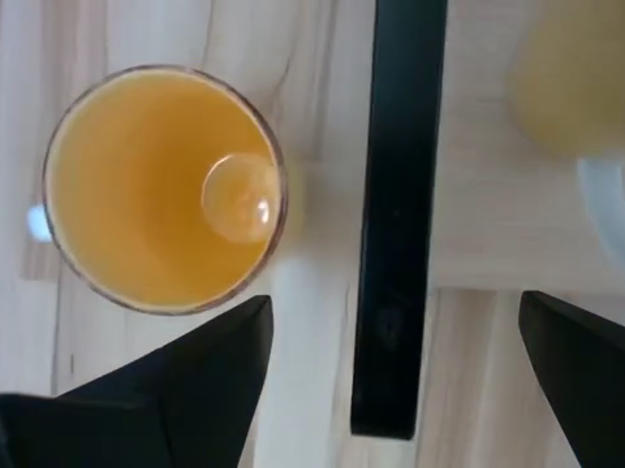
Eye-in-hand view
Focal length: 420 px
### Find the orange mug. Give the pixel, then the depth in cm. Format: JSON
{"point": [163, 189], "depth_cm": 19.9}

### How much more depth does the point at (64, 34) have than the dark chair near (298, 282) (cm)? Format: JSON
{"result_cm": null}

